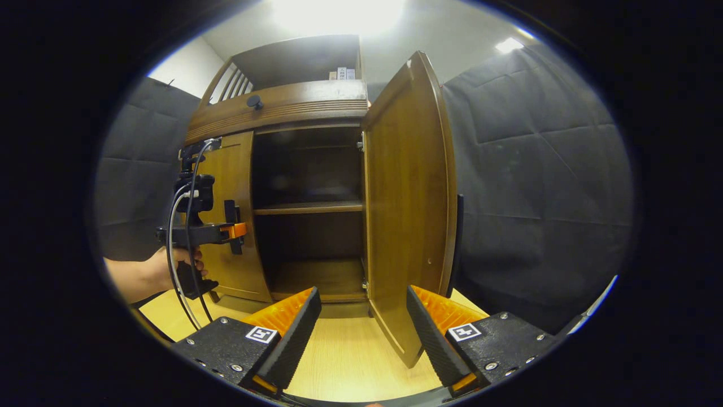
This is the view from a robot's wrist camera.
Measure the straight-line distance from the point at [430, 98] to the point at [374, 267]. (Unit: metres)
0.366m.
Measure the straight-line distance from the point at [274, 83] to the point at [357, 219]. (Unit: metres)
0.904m.
Measure the straight-line distance from the point at [502, 236] to the point at [315, 174]. (Unit: metres)
0.825m.
